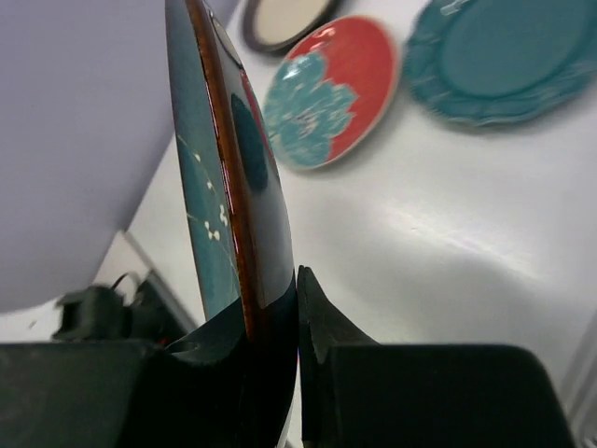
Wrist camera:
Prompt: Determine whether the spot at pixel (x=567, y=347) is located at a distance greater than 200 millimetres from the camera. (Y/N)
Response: Y

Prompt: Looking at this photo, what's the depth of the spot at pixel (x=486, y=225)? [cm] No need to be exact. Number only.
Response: 33

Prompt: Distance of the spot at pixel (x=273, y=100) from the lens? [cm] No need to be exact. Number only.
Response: 54

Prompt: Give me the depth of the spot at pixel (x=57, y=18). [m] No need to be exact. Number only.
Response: 0.58

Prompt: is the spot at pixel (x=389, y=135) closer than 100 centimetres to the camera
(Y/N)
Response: Y

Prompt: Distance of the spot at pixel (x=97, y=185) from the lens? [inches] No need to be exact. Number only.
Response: 28

